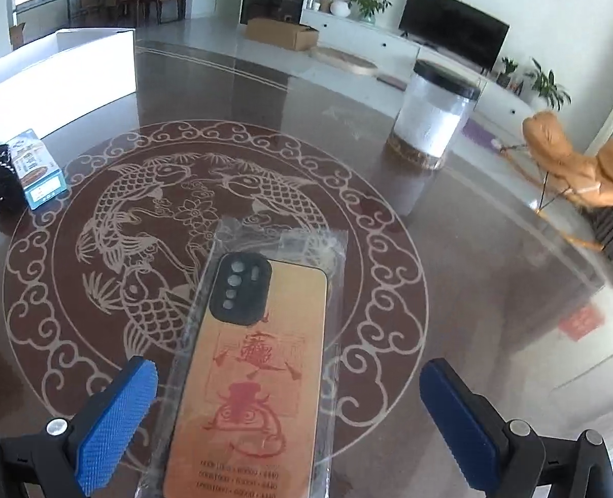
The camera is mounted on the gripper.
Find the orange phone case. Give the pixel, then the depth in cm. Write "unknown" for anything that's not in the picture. (243, 381), 17.1 cm
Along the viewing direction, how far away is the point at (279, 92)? 48.1 cm.
